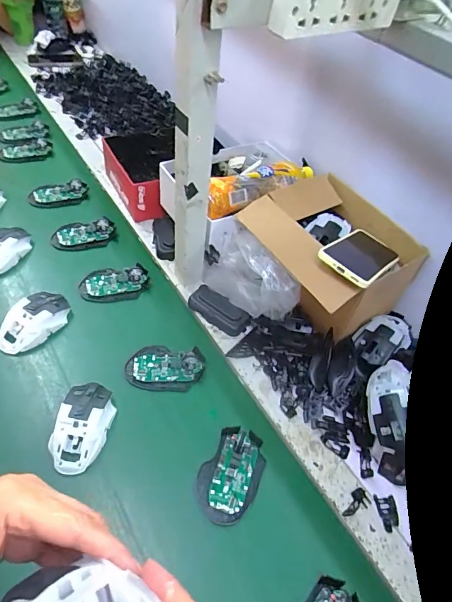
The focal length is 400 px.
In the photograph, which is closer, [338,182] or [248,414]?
[248,414]

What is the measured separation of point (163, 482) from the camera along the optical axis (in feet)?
1.646

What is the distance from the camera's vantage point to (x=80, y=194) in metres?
0.841

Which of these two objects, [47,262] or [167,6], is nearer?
[47,262]

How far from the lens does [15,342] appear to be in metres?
0.594

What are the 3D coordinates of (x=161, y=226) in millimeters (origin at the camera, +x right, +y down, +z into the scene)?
(-127, -146, 782)

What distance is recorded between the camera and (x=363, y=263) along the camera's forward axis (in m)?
0.645

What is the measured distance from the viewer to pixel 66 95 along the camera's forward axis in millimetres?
1107

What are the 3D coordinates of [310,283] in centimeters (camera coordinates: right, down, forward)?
(11.7, -2.4, 55.1)

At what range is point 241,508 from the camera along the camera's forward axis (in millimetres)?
485

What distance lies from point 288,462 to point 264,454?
0.109ft

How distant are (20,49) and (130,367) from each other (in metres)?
1.199

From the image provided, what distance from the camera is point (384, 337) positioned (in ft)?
1.959

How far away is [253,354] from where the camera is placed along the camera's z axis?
63.0 centimetres

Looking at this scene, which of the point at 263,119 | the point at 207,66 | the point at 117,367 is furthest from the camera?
the point at 263,119

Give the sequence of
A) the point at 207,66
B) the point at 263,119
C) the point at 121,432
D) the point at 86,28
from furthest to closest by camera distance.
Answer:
the point at 86,28
the point at 263,119
the point at 121,432
the point at 207,66

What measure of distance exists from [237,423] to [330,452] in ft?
0.434

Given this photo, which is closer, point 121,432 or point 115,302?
point 121,432

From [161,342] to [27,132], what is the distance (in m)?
0.686

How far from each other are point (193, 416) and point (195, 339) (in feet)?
0.428

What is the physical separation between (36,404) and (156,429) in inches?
6.79

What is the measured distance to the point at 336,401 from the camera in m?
0.580

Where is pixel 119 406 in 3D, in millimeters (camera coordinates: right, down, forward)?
(-150, 148, 562)
